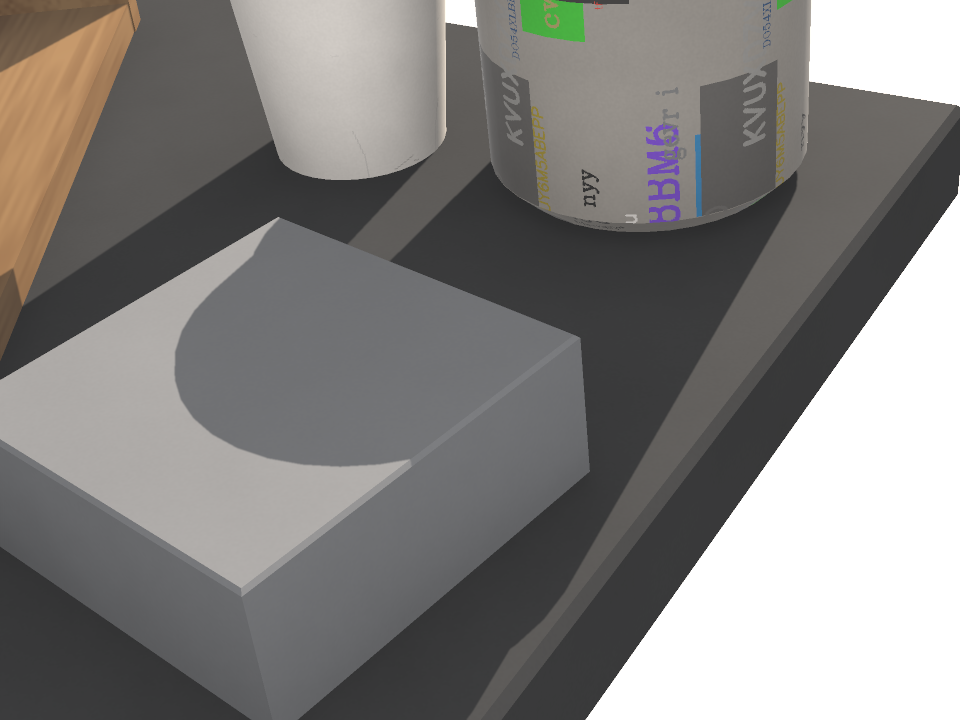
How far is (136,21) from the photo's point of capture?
51.8 cm

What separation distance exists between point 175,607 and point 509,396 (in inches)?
2.68

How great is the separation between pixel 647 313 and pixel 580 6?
0.070 m

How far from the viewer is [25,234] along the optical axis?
1.271 feet

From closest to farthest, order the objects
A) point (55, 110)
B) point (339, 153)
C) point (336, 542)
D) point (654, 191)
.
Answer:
1. point (336, 542)
2. point (654, 191)
3. point (339, 153)
4. point (55, 110)

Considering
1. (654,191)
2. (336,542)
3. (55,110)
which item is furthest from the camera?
(55,110)

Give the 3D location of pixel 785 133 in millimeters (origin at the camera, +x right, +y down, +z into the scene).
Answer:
(73, -54, 373)

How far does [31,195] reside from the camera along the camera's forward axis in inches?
15.92

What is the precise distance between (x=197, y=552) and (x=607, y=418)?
104 mm

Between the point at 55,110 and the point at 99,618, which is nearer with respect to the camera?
the point at 99,618

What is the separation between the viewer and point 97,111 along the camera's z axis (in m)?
0.462

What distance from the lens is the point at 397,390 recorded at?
278 mm

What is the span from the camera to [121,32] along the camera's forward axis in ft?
1.636

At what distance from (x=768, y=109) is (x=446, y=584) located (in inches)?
5.89

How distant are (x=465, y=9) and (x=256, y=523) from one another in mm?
2577

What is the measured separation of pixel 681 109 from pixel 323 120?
3.95 inches

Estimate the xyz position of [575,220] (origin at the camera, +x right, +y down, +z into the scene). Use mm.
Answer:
(23, -34, 380)

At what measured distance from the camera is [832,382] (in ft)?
5.765

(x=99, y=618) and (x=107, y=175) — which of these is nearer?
(x=99, y=618)

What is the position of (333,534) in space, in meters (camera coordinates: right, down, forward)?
(-0.024, 0.028, 0.251)

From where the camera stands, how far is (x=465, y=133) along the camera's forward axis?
0.432 meters

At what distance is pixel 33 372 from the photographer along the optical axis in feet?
0.963

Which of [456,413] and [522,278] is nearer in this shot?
[456,413]
